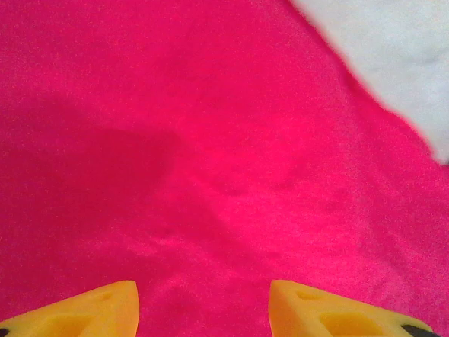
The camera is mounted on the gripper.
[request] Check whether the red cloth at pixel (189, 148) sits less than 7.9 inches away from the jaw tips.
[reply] Yes
